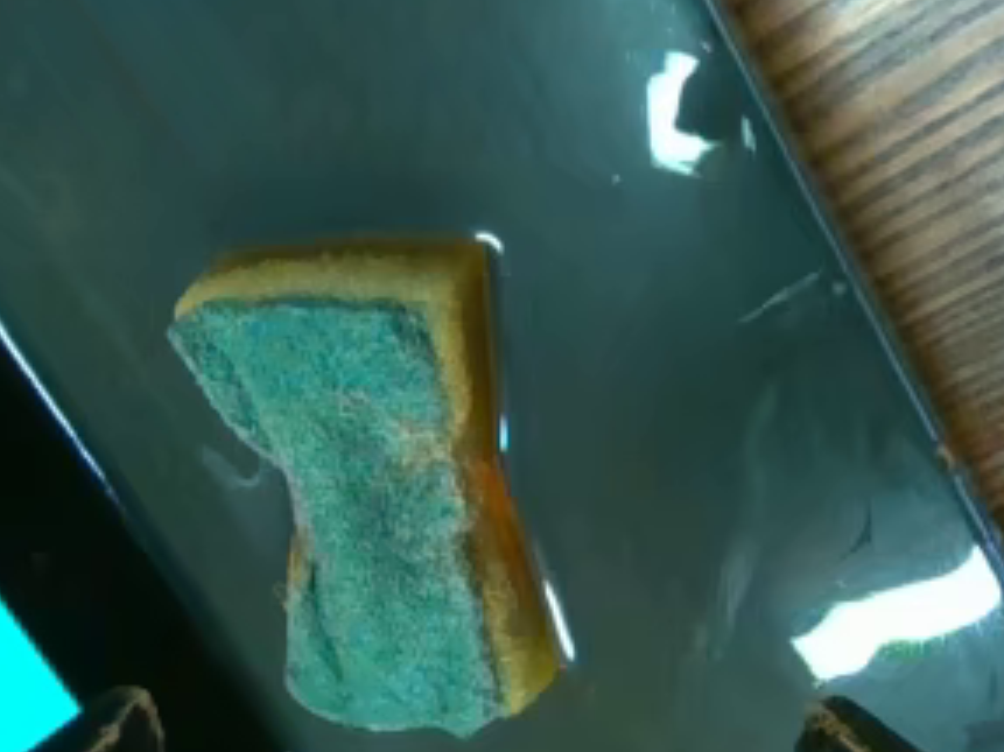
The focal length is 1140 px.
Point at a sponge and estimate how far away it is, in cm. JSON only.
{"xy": [330, 337], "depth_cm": 19.7}
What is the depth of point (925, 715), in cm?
21.4
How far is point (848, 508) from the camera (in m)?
0.203
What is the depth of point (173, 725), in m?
0.259
